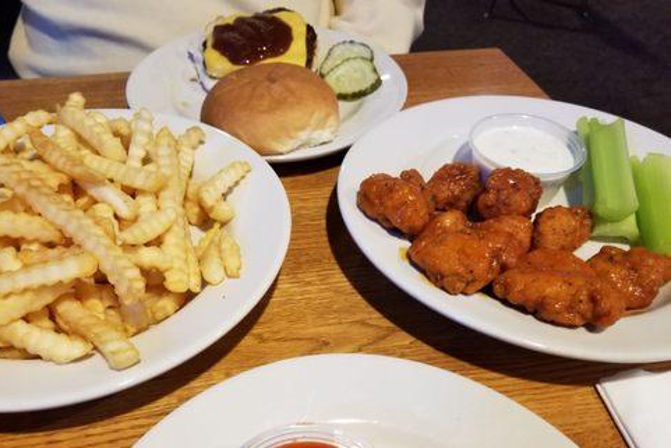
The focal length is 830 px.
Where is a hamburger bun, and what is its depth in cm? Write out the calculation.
Pixel: (274, 108)
Endpoints: (204, 101), (338, 113)
Span in the image = √((338 - 204)² + (113 - 101)²) = 135 px
Physical span ≈ 9.4 cm
Distance from the camera = focal length · physical span / span in the image = 830 · 9.4 / 135 = 57.8 cm
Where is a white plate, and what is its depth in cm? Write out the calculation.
Pixel: (190, 92)
Endpoints: (129, 78), (402, 101)
Span in the image = √((402 - 129)² + (101 - 78)²) = 274 px
Physical span ≈ 21.8 cm
Distance from the camera = focal length · physical span / span in the image = 830 · 21.8 / 274 = 66.0 cm
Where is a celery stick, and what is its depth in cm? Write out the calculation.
Pixel: (611, 170)
Endpoints: (604, 124), (617, 219)
Span in the image = √((617 - 604)² + (219 - 124)²) = 96 px
Physical span ≈ 6.0 cm
Distance from the camera = focal length · physical span / span in the image = 830 · 6.0 / 96 = 51.9 cm
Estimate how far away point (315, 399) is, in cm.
40.8
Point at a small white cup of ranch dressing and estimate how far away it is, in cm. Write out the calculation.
Pixel: (528, 148)
Endpoints: (470, 134), (585, 161)
Span in the image = √((585 - 470)² + (161 - 134)²) = 118 px
Physical span ≈ 7.9 cm
Distance from the camera = focal length · physical span / span in the image = 830 · 7.9 / 118 = 55.6 cm
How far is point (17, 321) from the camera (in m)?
0.409
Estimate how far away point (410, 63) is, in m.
0.713
